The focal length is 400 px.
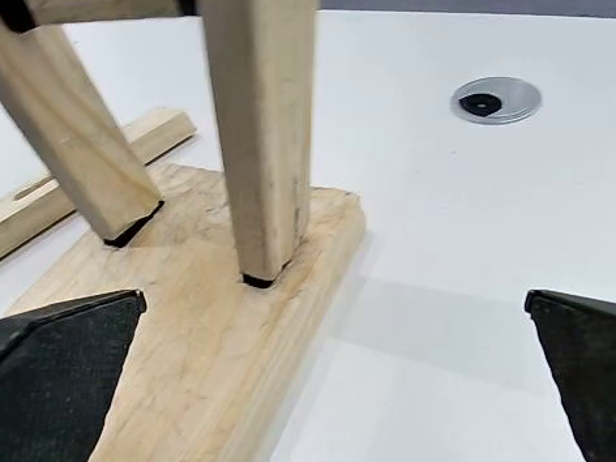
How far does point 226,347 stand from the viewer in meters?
0.158

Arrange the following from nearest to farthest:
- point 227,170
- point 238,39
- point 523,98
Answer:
point 238,39, point 227,170, point 523,98

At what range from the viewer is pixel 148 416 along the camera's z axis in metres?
0.144

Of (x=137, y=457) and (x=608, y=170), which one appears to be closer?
(x=137, y=457)

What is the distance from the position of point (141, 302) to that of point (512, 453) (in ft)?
0.441

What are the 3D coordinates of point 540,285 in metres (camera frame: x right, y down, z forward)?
(0.108, 0.025, 0.174)

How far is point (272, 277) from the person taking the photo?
6.77 inches

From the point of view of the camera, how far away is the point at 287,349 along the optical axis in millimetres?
162

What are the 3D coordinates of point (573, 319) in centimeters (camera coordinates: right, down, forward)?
(5.4, 1.8, 7.5)

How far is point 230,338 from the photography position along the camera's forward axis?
161 millimetres

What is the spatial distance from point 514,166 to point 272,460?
0.667 ft

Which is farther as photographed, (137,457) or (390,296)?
(390,296)

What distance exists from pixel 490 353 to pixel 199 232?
0.496ft

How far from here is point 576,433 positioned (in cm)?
7.1

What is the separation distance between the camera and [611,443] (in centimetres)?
6.1

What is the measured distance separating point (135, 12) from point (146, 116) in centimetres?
19.7

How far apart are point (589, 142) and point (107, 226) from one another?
0.887 feet

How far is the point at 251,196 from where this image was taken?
5.65 inches

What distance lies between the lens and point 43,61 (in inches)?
6.63

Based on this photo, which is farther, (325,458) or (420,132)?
(420,132)

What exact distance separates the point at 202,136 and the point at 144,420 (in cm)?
23.1

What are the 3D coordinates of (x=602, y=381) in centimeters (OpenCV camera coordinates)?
(5.3, 2.7, 6.5)

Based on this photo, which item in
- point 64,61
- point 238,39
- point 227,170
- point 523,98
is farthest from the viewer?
point 523,98
